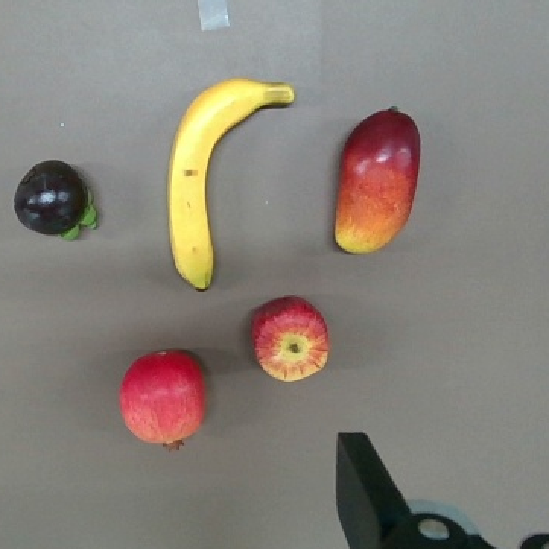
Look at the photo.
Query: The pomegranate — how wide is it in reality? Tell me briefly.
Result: Edge to edge, the pomegranate spans 2.8 inches.
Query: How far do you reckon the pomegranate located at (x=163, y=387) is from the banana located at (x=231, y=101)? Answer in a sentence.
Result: A string stretched from the pomegranate located at (x=163, y=387) to the banana located at (x=231, y=101) would measure 9.5 inches.
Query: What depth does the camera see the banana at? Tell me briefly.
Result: The banana is at a depth of 18.8 inches.
